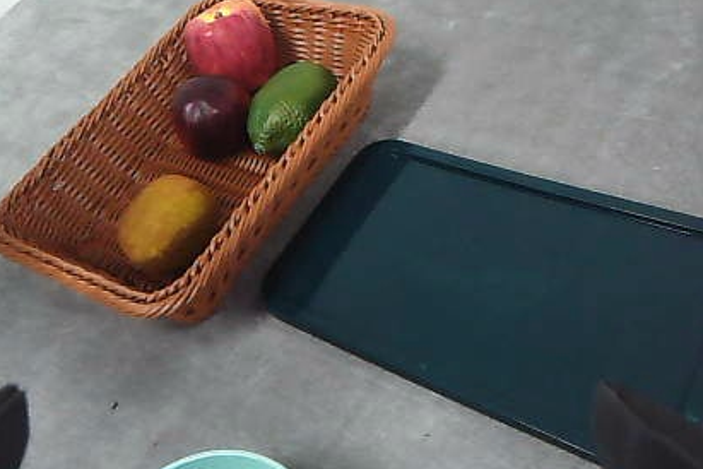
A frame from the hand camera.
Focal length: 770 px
the fruit z distance from camera: 0.500 metres
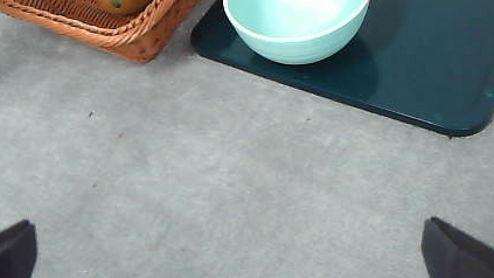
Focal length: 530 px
the dark plate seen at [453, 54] z distance from camera: 0.414 metres
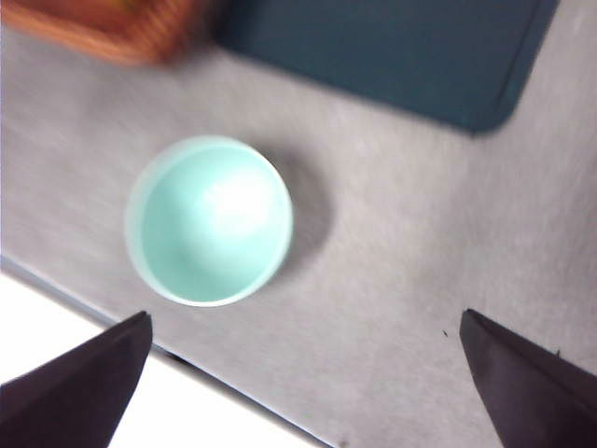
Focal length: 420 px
the mint-green bowl seen at [210, 221] z distance from camera: 0.346 metres
